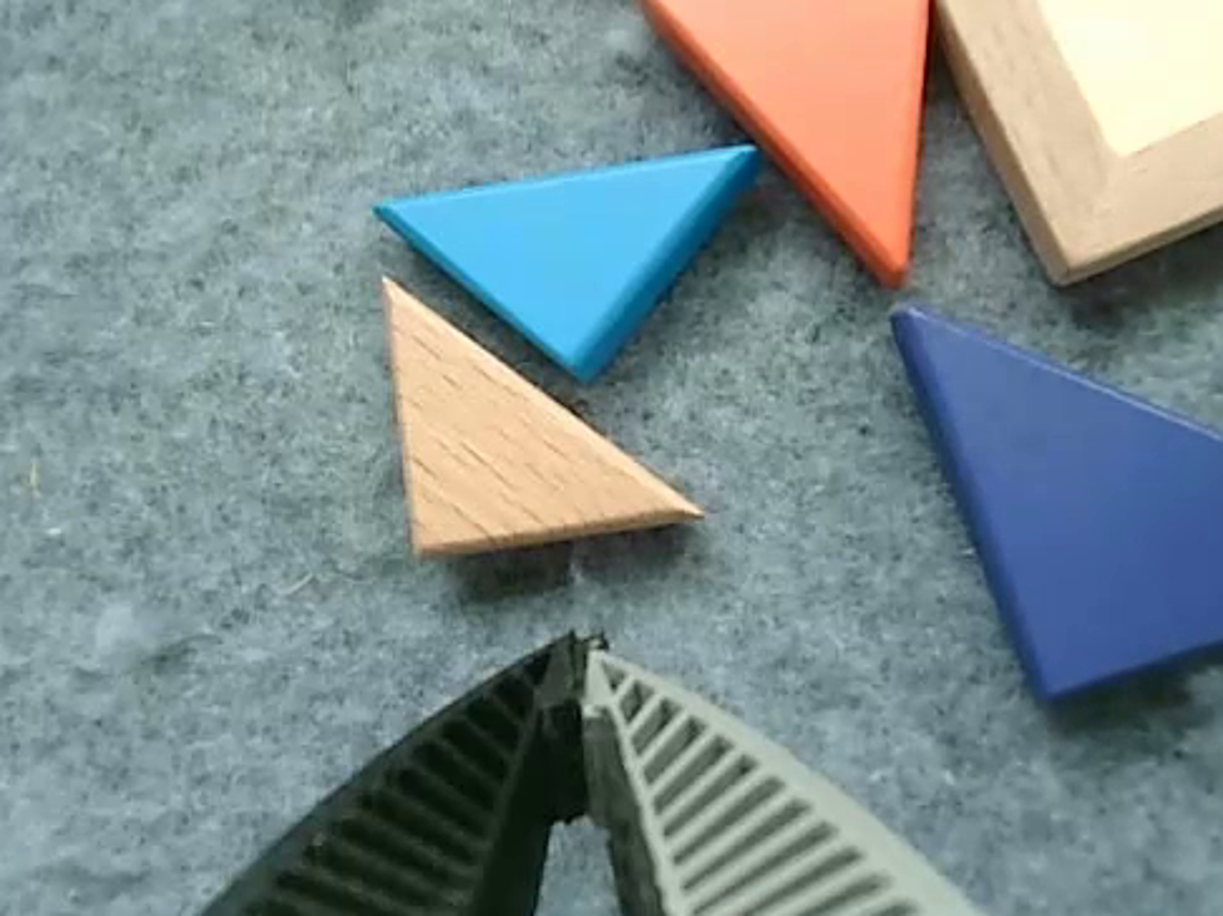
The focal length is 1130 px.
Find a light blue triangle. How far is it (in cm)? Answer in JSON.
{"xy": [575, 252], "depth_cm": 13.4}
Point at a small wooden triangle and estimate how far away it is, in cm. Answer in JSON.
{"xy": [507, 471], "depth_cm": 13.3}
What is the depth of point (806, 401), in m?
0.138
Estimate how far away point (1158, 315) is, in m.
0.132
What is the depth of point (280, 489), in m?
0.147
